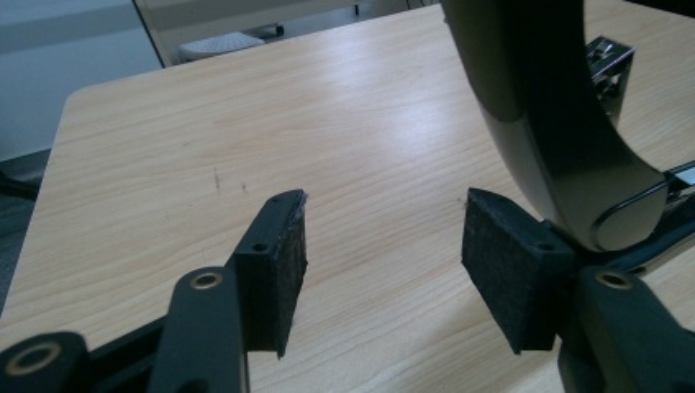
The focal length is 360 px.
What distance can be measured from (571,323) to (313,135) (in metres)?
0.30

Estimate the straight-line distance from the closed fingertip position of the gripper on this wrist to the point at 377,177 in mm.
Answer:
186

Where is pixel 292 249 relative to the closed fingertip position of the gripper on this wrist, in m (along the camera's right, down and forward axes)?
(-0.023, 0.006, -0.026)

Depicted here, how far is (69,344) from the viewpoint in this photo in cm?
5.4

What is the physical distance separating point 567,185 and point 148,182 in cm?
31.7

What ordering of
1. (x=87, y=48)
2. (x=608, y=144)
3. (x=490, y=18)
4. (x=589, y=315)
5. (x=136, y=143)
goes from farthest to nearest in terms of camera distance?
(x=87, y=48), (x=136, y=143), (x=608, y=144), (x=490, y=18), (x=589, y=315)

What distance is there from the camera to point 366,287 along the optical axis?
0.737ft

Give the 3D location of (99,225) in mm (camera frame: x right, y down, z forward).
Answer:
(-198, 23, 281)

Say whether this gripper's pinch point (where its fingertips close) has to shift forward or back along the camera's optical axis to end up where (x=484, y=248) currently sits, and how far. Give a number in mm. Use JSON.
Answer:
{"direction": "back", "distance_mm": 22}

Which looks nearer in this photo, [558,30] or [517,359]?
[558,30]

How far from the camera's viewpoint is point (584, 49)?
91mm

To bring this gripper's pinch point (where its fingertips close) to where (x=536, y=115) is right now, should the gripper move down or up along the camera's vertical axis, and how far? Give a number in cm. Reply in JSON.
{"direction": "up", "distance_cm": 3.1}

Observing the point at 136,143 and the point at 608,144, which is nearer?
the point at 608,144

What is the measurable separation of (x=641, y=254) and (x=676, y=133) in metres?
0.18

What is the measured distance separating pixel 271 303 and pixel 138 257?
226 mm

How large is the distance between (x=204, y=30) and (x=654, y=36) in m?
1.37

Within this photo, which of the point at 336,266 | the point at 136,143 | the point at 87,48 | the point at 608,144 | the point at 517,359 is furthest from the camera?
the point at 87,48

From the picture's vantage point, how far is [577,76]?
0.10 m

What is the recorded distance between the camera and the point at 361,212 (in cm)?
27.2

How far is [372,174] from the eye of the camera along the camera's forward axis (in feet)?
0.99

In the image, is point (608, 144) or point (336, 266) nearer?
point (608, 144)

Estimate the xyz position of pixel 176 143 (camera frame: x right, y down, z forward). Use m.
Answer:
(-0.173, -0.053, 0.356)

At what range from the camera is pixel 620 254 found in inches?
8.12

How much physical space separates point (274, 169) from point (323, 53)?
0.24 metres

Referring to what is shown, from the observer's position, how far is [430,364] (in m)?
0.19

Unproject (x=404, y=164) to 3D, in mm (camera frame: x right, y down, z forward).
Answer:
(48, -27, 308)

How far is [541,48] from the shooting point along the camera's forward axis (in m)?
0.09
